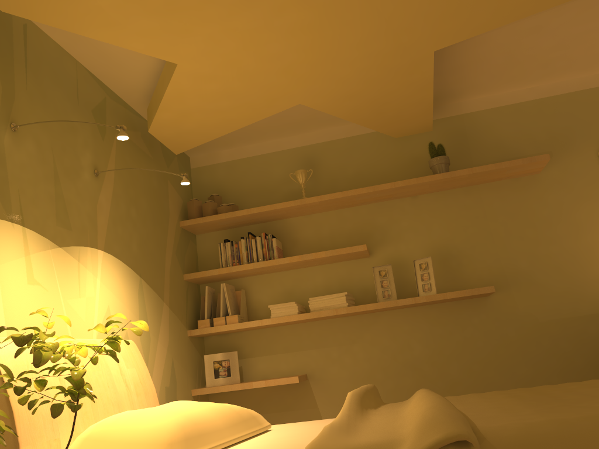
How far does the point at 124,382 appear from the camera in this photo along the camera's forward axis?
8.07 feet

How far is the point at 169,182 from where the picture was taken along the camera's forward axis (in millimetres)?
3793

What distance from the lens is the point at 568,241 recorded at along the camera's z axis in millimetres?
3548

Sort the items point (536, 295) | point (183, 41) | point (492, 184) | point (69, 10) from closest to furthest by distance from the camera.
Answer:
1. point (69, 10)
2. point (183, 41)
3. point (536, 295)
4. point (492, 184)

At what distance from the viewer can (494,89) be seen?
12.4ft

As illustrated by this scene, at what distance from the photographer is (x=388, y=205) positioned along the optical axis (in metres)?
3.86

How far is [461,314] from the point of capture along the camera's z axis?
11.8 ft

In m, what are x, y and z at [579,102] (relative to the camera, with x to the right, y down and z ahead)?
(2.02, -0.88, 3.74)

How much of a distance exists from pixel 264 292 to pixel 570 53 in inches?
105

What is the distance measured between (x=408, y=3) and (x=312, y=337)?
2.33 m

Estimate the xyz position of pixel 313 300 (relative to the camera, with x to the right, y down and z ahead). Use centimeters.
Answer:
(10, 52, 359)

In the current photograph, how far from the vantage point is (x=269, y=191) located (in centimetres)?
408

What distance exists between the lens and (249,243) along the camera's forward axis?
3767 millimetres

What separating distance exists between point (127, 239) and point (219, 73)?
1.11m

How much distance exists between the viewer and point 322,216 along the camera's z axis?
3943 mm

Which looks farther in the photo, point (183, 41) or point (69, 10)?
point (183, 41)

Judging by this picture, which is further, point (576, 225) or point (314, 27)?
point (576, 225)

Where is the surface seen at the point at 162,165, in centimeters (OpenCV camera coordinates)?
(-98, -42, 371)

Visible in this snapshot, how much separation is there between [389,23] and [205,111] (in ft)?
3.88

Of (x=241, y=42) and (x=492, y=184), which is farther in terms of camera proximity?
(x=492, y=184)

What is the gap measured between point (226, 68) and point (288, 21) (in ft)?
1.49

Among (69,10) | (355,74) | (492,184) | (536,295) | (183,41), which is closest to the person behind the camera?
(69,10)

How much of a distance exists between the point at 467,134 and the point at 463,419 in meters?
2.82
